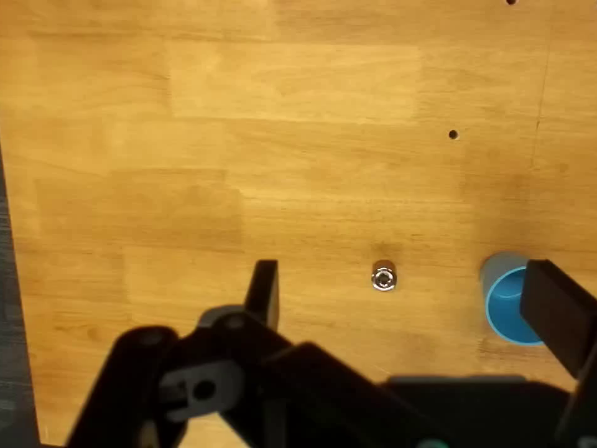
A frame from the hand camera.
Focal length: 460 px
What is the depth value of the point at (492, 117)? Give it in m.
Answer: That's 0.443m.
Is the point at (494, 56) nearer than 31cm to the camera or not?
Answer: no
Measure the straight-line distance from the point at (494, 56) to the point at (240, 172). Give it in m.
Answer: I'd say 0.283m.
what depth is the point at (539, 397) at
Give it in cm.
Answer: 8.8cm.
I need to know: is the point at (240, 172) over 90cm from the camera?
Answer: no
